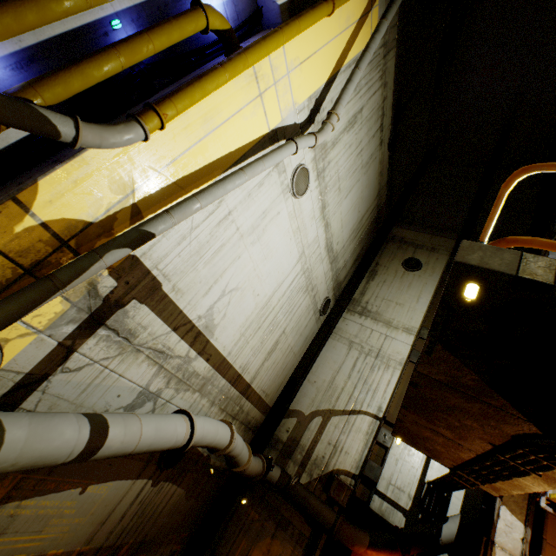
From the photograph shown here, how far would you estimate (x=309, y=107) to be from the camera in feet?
20.8

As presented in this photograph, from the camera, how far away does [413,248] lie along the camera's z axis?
43.6 feet

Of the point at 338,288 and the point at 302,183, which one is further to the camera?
the point at 338,288

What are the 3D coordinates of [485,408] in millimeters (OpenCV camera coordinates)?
(2341, 1477, 3141)

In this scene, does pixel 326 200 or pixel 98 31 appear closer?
pixel 98 31

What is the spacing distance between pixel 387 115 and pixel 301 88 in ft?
19.5

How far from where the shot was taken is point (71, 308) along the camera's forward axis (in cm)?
358

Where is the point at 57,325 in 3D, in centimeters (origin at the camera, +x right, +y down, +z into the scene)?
(-278, 60, 351)

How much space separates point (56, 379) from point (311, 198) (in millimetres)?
6587

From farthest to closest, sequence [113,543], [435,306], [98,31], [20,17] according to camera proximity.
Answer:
[435,306] > [113,543] > [98,31] > [20,17]

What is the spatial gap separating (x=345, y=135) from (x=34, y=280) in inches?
317

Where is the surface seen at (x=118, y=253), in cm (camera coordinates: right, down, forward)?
(-192, -30, 334)

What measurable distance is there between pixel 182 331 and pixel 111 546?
4620 millimetres

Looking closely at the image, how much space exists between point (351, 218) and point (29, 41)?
940 cm

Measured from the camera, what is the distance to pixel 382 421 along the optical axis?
8.93 metres

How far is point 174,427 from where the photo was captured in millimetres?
4180

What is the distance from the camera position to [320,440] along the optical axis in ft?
30.2

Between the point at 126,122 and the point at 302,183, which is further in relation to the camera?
the point at 302,183

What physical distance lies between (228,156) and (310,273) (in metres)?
5.09

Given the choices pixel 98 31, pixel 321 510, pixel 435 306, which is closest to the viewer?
pixel 98 31

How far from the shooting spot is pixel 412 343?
10477mm

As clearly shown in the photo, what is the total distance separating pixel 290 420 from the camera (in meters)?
9.80

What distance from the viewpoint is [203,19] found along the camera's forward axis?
384 centimetres
